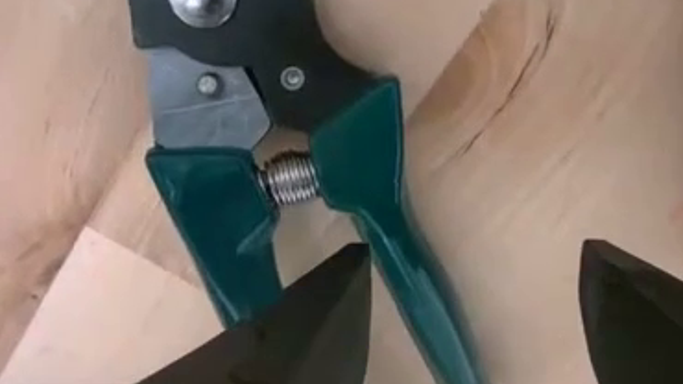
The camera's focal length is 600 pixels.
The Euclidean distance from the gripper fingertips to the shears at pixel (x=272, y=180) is 1.7 inches.
